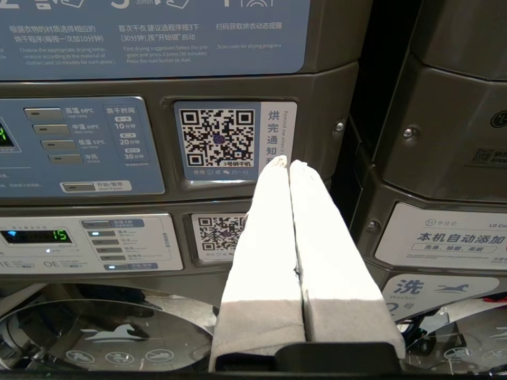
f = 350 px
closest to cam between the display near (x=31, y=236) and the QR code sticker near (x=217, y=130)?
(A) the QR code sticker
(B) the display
A
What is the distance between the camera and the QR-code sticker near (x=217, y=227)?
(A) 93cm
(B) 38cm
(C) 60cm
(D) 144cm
B
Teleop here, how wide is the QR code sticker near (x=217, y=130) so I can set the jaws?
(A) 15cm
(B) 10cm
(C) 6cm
C
